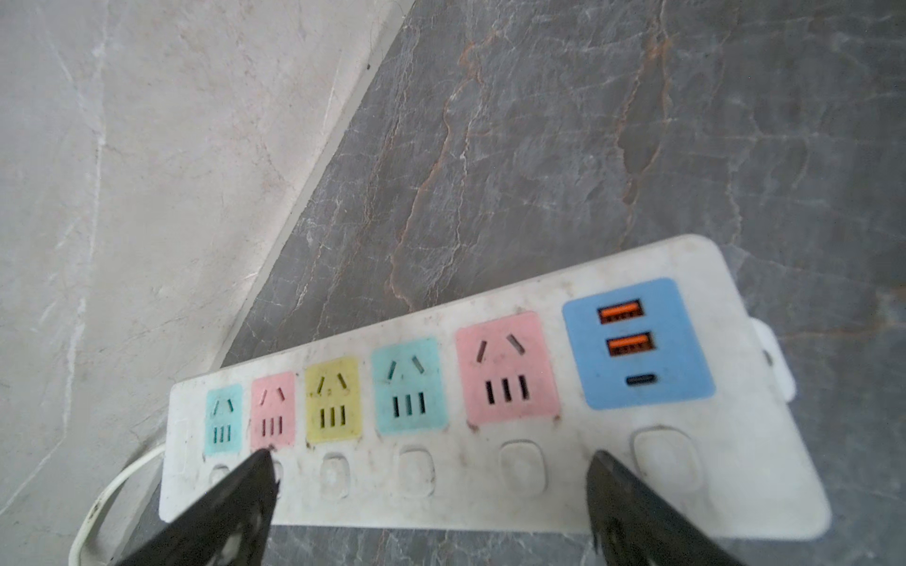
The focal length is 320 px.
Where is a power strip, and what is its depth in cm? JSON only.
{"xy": [734, 466], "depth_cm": 8.0}
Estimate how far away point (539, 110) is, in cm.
16.3
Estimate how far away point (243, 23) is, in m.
0.19
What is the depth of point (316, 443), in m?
0.14
